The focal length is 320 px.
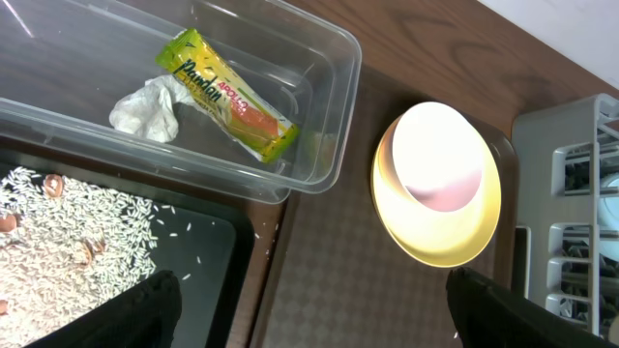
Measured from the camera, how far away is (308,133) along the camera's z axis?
30.2 cm

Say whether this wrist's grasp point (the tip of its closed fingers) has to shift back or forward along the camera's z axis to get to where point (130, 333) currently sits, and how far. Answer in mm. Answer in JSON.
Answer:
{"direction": "back", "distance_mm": 25}

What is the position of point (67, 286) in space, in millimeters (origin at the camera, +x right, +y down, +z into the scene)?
(-190, 87, 241)

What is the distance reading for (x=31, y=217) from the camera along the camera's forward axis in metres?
0.240

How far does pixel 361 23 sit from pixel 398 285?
0.314 meters

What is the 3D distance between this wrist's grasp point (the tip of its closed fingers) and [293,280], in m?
0.222

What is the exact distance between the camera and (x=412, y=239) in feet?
1.178

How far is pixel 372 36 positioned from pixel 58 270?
0.396 m

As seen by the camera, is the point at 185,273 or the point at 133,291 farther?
the point at 185,273

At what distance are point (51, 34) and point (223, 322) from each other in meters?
0.289

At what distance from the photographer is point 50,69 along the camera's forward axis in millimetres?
262

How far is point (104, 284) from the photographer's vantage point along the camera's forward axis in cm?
25.0

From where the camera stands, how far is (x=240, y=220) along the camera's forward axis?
29.5 centimetres

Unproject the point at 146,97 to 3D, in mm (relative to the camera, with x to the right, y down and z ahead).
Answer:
(-132, -62, 248)

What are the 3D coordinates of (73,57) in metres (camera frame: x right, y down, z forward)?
(-0.206, -0.101, 0.269)

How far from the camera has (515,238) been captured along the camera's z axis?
401mm

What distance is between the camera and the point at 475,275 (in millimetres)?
84

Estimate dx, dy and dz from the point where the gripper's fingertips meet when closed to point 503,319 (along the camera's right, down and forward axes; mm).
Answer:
(44, -1, -26)

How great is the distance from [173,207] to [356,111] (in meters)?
0.218

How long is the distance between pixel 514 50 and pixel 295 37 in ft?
1.329

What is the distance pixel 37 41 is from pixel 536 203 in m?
0.550

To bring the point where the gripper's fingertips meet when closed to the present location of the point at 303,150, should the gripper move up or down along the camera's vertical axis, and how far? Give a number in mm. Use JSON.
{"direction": "up", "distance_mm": 57}

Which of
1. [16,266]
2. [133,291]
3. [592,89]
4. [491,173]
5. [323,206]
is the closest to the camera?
[133,291]

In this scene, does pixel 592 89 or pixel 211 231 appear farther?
pixel 592 89

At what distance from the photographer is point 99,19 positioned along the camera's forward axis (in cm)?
28.0

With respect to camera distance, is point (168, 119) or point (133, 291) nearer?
point (133, 291)

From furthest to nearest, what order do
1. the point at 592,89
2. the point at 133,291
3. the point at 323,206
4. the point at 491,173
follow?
1. the point at 592,89
2. the point at 491,173
3. the point at 323,206
4. the point at 133,291
